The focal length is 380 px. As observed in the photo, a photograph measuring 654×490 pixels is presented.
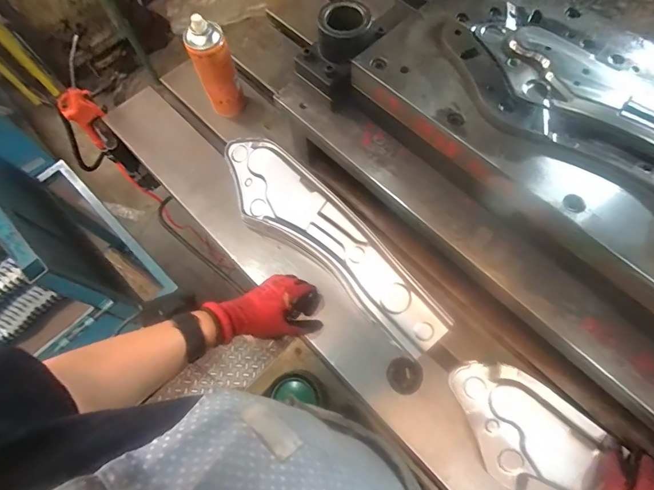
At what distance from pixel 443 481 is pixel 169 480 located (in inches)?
17.02

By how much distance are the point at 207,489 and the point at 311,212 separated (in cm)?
41.6

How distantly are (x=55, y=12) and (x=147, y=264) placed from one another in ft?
4.752

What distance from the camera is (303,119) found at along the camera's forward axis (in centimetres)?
56.5

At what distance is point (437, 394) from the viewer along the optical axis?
54.5 centimetres

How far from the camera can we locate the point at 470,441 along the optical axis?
51.5 centimetres

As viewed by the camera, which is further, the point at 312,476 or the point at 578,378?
the point at 578,378

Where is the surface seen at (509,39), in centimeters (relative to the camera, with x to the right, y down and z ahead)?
(22.9, -25.8, 46.7)

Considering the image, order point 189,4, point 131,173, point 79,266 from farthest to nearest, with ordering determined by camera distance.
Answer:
point 189,4 → point 79,266 → point 131,173

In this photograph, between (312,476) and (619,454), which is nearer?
(312,476)

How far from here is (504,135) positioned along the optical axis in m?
0.427

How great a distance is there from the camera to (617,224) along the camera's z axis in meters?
0.381

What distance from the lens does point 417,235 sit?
0.588m

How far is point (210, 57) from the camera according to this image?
626 mm

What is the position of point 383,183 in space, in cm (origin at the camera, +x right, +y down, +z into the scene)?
(7.9, -8.7, 52.6)

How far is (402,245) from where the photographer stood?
60.7cm

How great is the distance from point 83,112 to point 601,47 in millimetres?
888

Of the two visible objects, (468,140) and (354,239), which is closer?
(468,140)

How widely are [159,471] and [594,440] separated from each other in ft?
1.645

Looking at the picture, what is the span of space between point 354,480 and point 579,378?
407 mm

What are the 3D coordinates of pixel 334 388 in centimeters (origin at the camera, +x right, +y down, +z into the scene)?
(1.2, 23.2, 61.1)

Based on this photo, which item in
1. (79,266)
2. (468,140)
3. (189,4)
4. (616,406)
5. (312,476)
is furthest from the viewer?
(189,4)

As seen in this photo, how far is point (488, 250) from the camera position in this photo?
1.521ft
